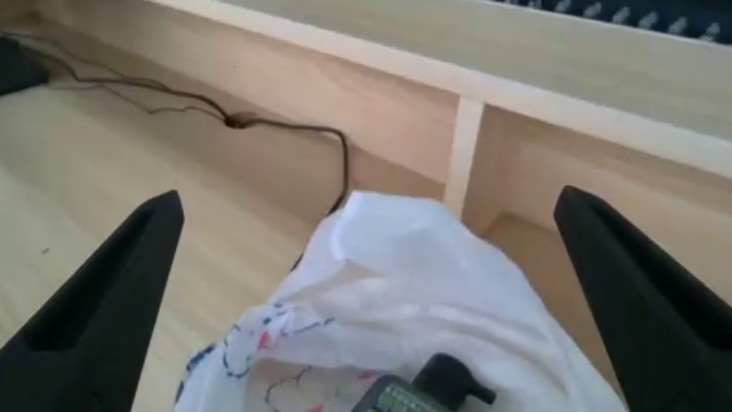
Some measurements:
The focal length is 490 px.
**Estimate the camera's range to the point at [355, 372]. Answer in a sentence.**
The point at [355, 372] sits about 32.2 cm away.

**What's the camera depth reading for the point at [257, 61]? Tell me briefly.**
Around 60.7 cm.

**Camera-to-point at [222, 197] range? Answer in a sentence.**
It's roughly 50.3 cm from the lens.

